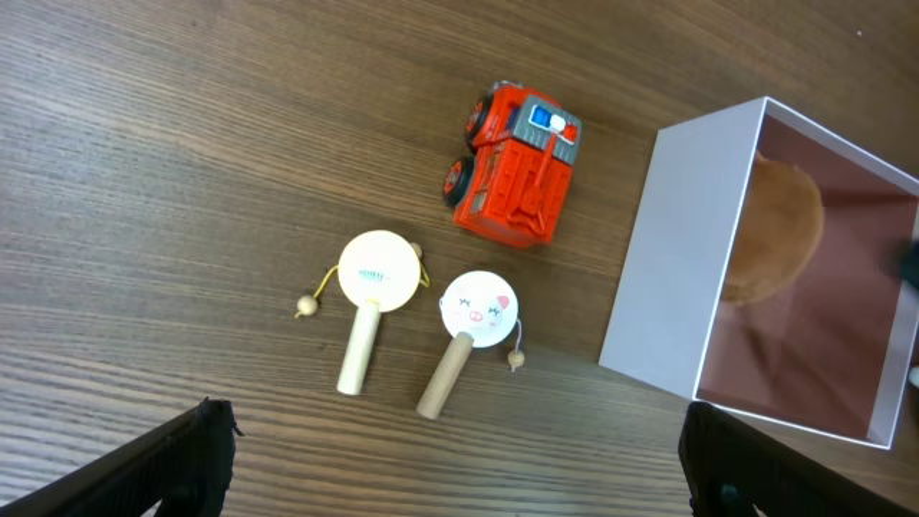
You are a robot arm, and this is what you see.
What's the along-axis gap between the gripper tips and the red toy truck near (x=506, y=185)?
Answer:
6.9 inches.
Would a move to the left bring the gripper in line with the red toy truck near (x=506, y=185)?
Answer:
No.
